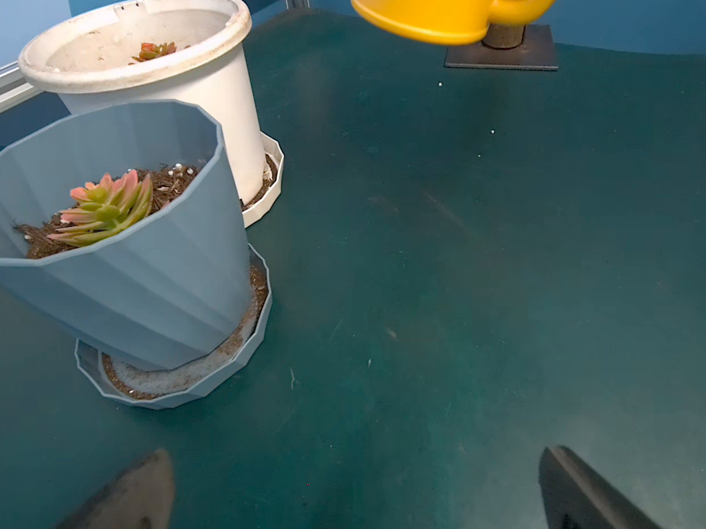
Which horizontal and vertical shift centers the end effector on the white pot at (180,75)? 11.7 centimeters to the left, 6.4 centimeters up
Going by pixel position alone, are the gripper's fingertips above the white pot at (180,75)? no
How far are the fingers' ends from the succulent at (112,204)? 19.3 centimeters
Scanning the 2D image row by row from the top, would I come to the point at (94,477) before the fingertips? no
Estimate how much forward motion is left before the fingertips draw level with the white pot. 20.9 centimeters
